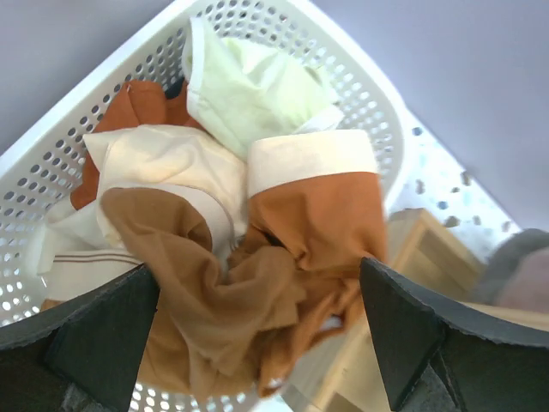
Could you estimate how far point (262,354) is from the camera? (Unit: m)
Roughly 0.224 metres.
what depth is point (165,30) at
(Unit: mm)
That's 252 millimetres.
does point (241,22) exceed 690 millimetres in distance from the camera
No.
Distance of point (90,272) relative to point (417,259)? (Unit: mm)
~336 millimetres
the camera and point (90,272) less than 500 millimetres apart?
Yes.
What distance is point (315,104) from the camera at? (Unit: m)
The depth is 0.295 metres.
